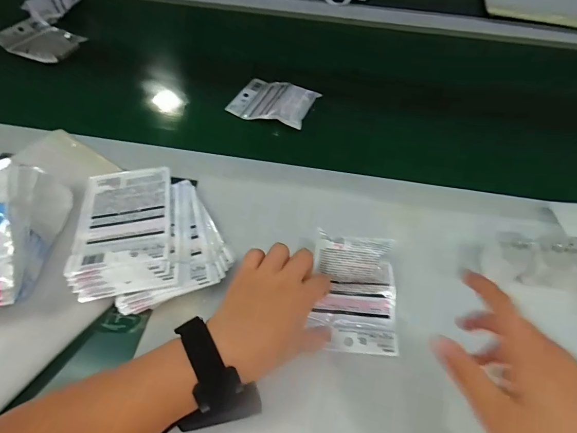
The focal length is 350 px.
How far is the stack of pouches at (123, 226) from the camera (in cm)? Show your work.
Endpoints: (114, 172), (114, 296)
Actual size ≈ 14.4 cm
Size in pixels = 296 - 172 = 124 px
Depth = focal length * actual size / size in pixels = 350 * 14.4 / 124 = 40.6 cm
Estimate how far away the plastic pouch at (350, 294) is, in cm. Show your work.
Endpoints: (353, 237), (353, 353)
Actual size ≈ 12.2 cm
Size in pixels = 353 - 237 = 116 px
Depth = focal length * actual size / size in pixels = 350 * 12.2 / 116 = 36.8 cm
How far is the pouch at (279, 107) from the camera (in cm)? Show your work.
Endpoints: (224, 109), (321, 94)
Actual size ≈ 16.0 cm
Size in pixels = sqrt((321 - 224)^2 + (109 - 94)^2) = 98 px
Depth = focal length * actual size / size in pixels = 350 * 16.0 / 98 = 57.1 cm
